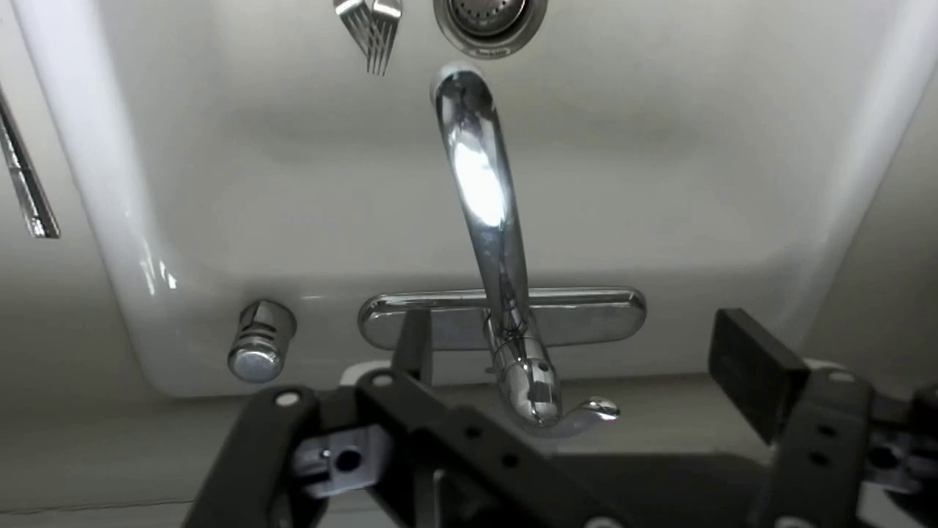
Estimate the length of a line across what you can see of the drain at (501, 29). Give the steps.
Actual span ≈ 9.7 cm
Opposite edges: (441, 29), (537, 29)
Span in the image = 537 - 441 = 96 px
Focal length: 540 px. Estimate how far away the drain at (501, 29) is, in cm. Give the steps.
Depth = focal length · actual span / span in the image = 540 · 9.7 / 96 = 54.6 cm
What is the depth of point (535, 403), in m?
0.37
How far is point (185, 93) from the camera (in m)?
0.43
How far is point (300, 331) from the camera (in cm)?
46.5
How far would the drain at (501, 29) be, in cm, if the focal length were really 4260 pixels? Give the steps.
Depth = focal length · actual span / span in the image = 4260 · 9.7 / 96 = 430.4 cm
